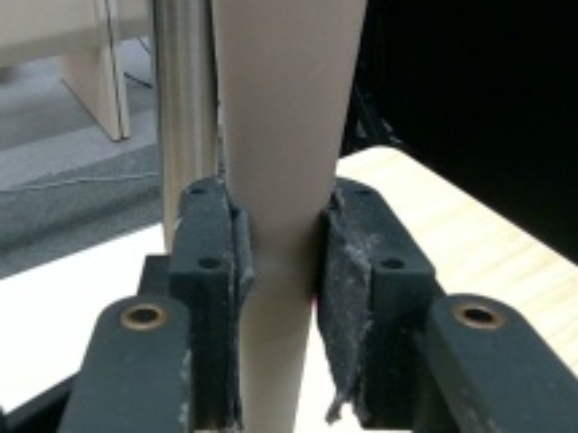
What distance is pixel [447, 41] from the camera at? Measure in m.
1.17 meters
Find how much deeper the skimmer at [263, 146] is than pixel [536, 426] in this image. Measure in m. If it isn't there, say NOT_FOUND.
NOT_FOUND
